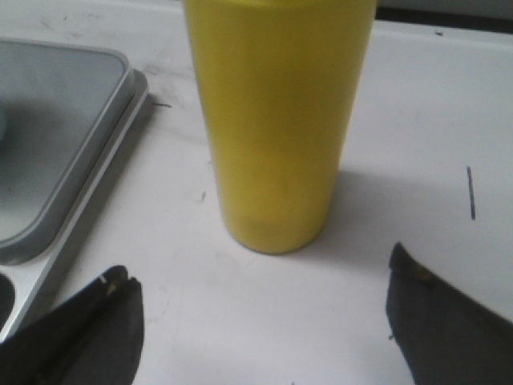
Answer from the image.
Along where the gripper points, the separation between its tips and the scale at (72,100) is 0.141 m.
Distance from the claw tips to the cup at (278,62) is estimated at 0.067 m.
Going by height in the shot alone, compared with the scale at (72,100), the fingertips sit lower.
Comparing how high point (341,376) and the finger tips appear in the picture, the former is lower.
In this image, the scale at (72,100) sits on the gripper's left.
